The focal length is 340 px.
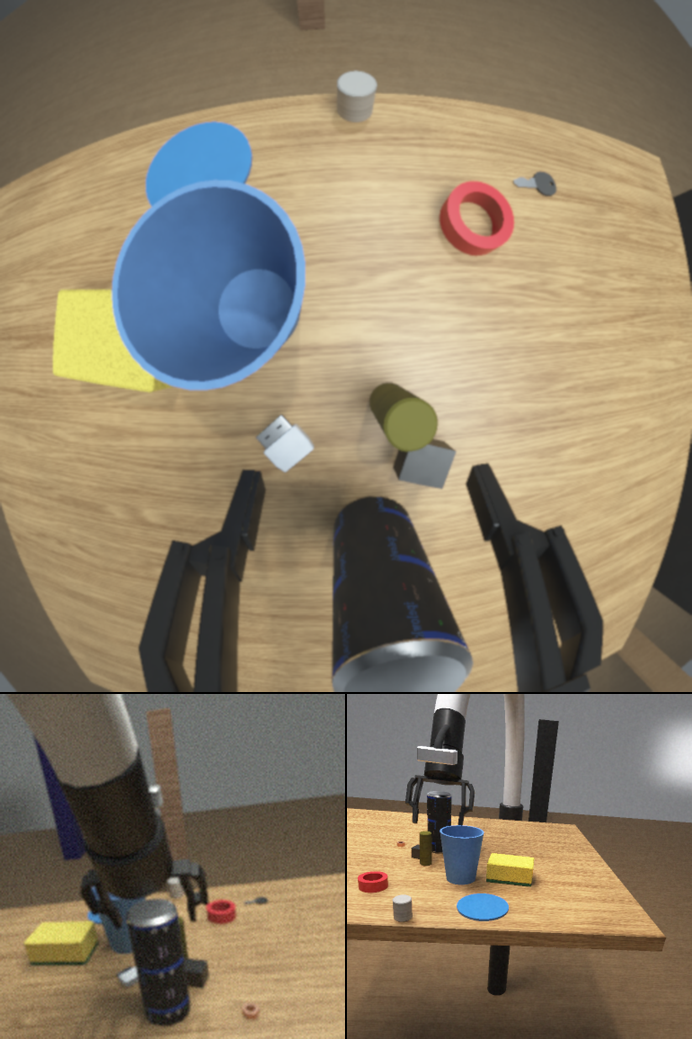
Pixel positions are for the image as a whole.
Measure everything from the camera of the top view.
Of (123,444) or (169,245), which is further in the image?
(123,444)

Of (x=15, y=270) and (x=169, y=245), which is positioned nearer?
(x=169, y=245)

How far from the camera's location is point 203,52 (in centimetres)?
106.6

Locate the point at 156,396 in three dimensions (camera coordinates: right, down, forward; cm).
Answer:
(-13.1, 3.5, 20.5)

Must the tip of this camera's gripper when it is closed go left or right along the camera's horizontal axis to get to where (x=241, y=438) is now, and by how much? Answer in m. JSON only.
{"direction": "left", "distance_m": 0.077}

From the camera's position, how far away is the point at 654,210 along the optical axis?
0.218m

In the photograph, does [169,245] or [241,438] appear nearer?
[169,245]

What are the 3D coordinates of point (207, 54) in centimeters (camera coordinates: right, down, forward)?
(-65.8, -137.7, 106.6)

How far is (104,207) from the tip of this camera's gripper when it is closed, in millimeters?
272

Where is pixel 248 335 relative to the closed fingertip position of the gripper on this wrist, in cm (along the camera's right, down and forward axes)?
(-6.9, -6.1, 7.5)

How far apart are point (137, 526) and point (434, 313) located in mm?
276

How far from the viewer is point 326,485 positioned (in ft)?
0.680

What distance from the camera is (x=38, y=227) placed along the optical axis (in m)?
0.202

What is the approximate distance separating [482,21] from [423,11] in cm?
34.3

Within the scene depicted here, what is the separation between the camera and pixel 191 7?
1.065 meters

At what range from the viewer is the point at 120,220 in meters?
0.204

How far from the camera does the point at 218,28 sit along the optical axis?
1.068 metres

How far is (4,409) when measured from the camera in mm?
199

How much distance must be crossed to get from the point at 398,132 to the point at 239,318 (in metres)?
0.175

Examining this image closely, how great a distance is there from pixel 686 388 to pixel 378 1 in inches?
81.03

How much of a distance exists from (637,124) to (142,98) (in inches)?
105.37

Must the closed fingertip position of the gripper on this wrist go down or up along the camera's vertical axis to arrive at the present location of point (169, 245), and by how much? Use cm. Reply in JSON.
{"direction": "up", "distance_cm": 10.0}

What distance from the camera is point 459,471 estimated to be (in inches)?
8.26

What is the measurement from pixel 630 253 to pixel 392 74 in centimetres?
137.9

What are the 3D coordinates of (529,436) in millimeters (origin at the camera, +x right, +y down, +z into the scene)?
(132, 66, 212)
